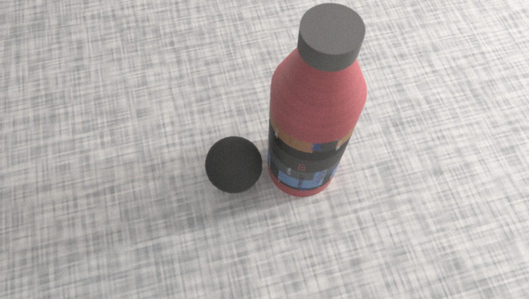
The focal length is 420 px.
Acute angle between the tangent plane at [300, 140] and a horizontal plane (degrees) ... 89 deg
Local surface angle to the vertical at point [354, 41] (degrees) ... 90 deg
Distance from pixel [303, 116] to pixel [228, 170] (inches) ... 3.6 inches
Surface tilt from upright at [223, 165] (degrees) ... 60 deg
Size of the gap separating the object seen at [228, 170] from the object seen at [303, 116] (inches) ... 0.2 inches
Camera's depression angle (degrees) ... 65 deg
